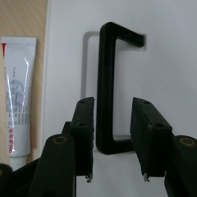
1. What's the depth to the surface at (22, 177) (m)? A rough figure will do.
roughly 0.06m
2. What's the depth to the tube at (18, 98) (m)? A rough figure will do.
roughly 0.17m
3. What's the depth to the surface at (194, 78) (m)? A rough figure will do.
roughly 0.17m
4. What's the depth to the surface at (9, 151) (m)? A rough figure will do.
roughly 0.16m
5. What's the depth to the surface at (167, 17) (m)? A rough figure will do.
roughly 0.17m
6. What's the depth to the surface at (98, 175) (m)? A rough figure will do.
roughly 0.17m
